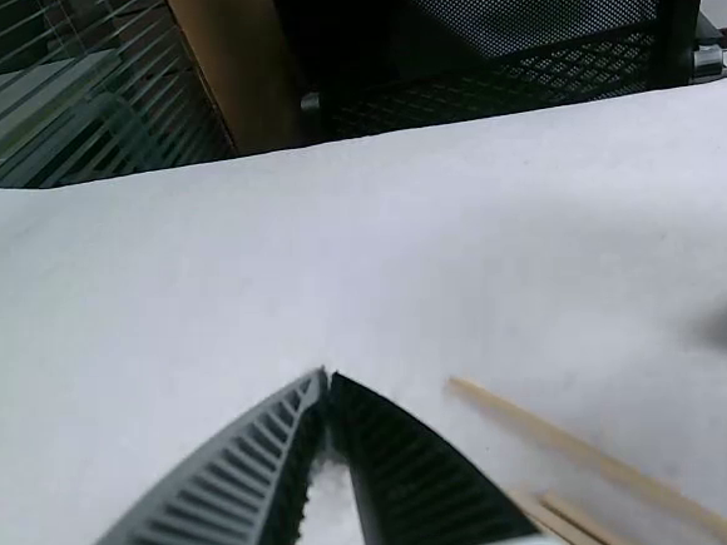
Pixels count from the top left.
Can you tell how far point column 361, row 216 is from the camera? 0.393 m
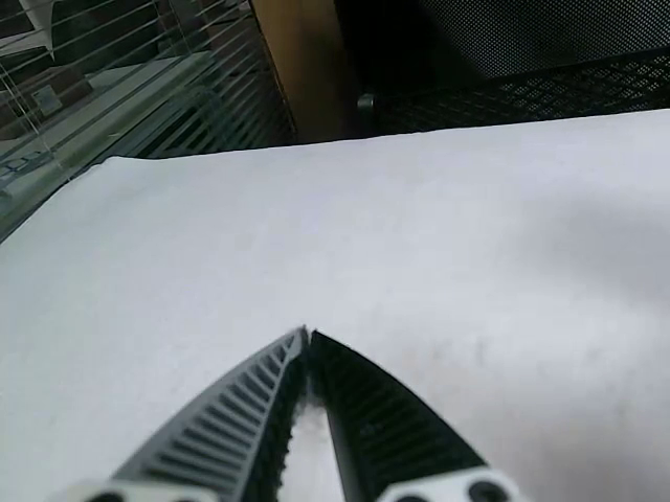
Can you tell how far point column 526, row 118 is from the camera? 0.706 m
